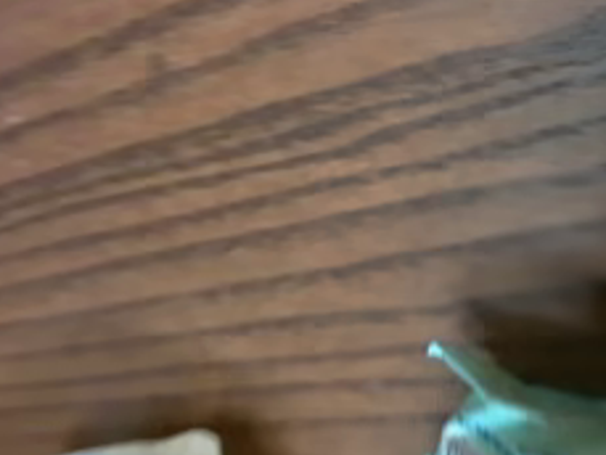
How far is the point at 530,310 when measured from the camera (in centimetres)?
14.5

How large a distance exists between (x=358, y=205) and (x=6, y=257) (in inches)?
3.49

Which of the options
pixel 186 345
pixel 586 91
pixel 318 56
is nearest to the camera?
pixel 586 91

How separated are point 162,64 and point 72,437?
93 millimetres

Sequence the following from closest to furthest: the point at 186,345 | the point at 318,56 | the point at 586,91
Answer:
the point at 586,91
the point at 318,56
the point at 186,345

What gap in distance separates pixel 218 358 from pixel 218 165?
0.133 ft

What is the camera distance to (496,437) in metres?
0.136

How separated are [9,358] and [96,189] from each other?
0.053 meters

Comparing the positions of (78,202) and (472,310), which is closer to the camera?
(472,310)

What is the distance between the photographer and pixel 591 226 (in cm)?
13.6

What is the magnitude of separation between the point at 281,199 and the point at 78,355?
0.223 ft

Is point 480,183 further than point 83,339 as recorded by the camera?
No

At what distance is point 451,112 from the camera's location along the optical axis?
14.4 cm

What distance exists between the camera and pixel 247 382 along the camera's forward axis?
0.592 feet

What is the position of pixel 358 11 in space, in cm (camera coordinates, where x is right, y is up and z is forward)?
(1.0, 3.6, 14.8)

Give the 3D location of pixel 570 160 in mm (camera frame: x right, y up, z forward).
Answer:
(43, 11, 135)

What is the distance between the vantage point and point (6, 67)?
190 millimetres

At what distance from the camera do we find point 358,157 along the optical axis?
0.508 feet

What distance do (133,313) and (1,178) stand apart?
0.040 meters

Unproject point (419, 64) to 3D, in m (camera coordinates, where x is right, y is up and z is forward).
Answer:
(0.020, 0.027, 0.145)

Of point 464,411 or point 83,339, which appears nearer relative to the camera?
point 464,411

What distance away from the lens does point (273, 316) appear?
0.566 feet

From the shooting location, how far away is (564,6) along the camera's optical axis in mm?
130
